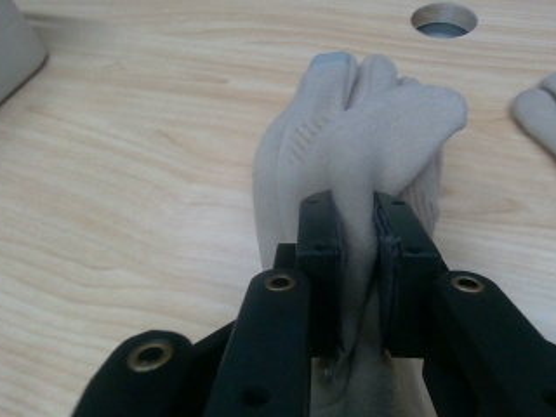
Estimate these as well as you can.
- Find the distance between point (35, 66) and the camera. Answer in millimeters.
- 322 mm
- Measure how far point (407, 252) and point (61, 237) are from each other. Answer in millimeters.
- 211 mm
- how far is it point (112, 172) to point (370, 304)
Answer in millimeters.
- 205 mm
